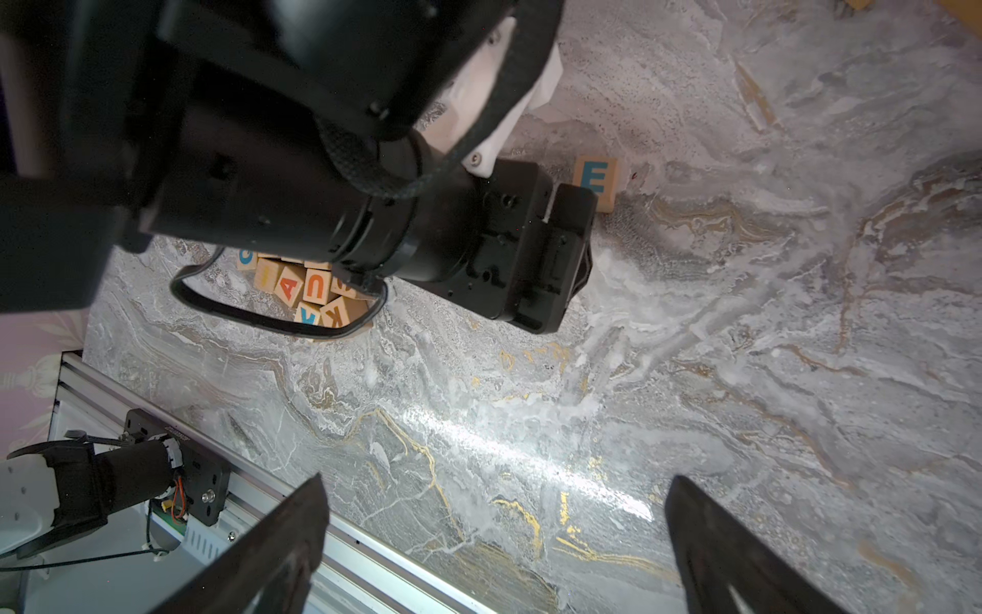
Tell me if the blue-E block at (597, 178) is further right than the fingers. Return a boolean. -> True
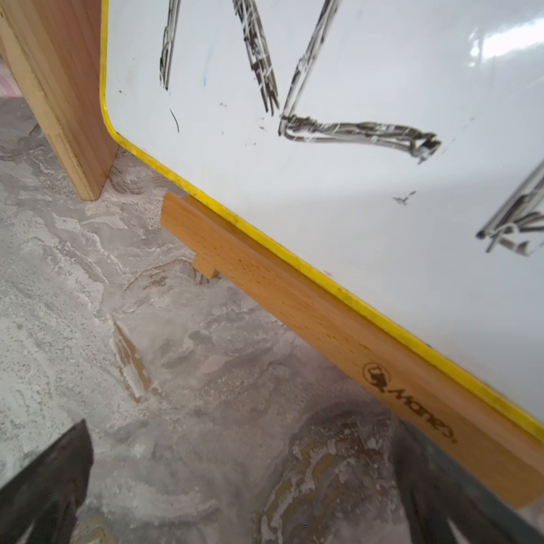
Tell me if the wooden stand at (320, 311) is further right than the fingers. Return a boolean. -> True
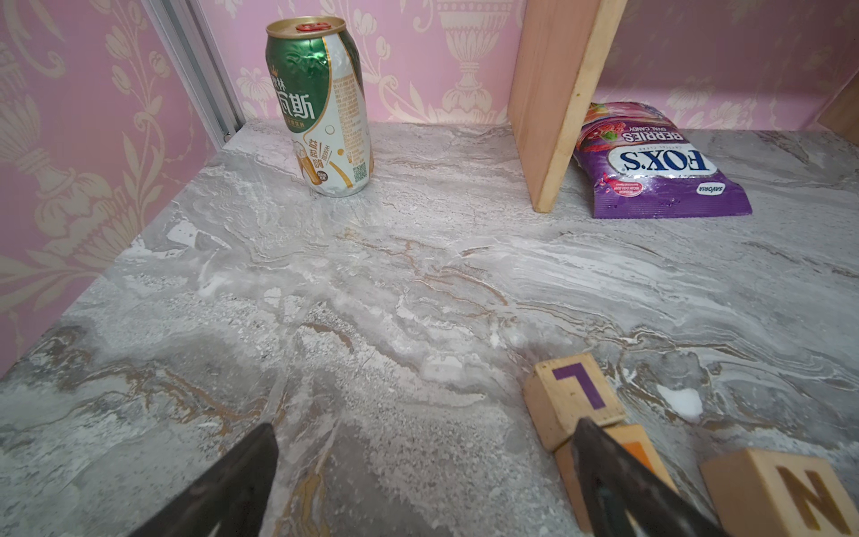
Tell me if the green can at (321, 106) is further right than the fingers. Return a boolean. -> False
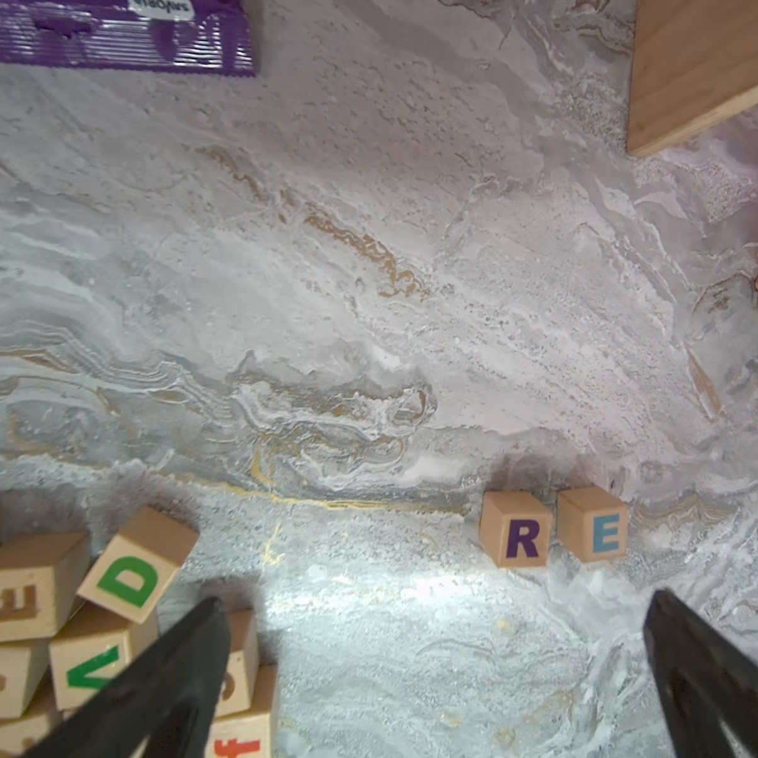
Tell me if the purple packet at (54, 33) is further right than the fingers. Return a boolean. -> False
